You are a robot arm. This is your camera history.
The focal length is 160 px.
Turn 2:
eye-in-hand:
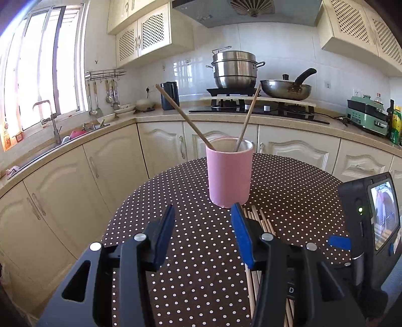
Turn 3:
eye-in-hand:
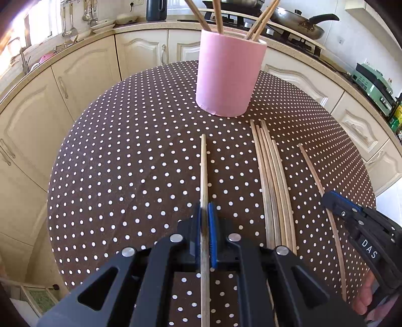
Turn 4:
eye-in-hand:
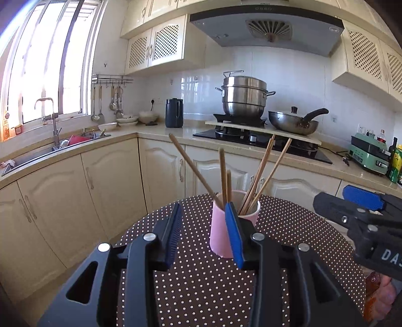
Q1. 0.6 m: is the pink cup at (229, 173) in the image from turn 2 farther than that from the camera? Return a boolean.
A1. false

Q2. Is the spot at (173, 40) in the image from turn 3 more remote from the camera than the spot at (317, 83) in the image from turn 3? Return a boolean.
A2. true

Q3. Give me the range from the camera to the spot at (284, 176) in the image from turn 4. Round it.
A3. 0.62 m

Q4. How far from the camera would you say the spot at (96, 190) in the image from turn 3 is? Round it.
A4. 0.13 m

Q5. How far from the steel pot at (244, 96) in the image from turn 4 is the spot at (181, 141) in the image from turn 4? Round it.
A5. 0.43 m

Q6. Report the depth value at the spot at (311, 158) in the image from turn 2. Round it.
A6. 0.58 m

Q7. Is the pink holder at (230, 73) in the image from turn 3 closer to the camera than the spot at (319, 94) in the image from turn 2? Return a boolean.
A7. true

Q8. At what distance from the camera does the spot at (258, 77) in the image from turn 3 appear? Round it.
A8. 0.31 m

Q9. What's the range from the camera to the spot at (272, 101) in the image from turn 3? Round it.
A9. 0.25 m

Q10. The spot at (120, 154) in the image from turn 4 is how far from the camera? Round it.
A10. 0.90 m

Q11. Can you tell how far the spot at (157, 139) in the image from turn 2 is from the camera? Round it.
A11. 0.98 m

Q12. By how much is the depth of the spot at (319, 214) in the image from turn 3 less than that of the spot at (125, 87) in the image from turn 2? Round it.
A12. 1.21 m

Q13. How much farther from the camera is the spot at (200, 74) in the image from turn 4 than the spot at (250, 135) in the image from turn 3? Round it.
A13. 1.03 m

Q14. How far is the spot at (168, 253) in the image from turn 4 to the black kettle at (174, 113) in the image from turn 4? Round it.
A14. 1.15 m

